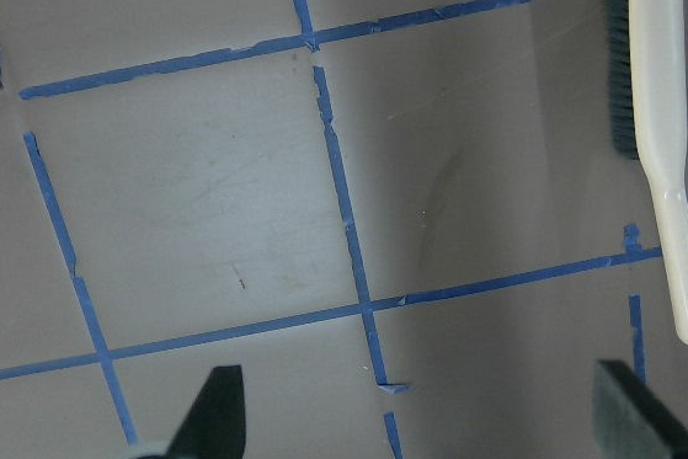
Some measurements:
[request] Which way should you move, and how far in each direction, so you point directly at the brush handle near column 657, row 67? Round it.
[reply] right by 20 centimeters / up by 11 centimeters
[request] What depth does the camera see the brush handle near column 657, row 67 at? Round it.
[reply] 42 centimeters
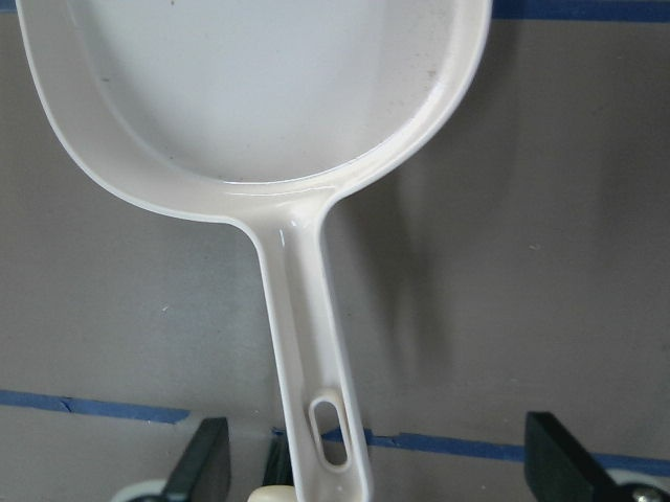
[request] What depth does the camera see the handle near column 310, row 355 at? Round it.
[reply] 21 centimeters
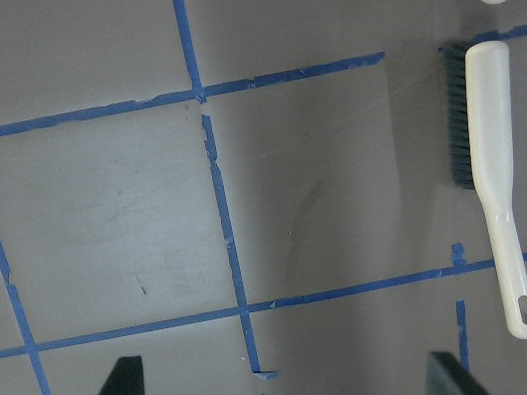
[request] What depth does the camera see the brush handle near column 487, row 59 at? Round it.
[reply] 41 centimeters
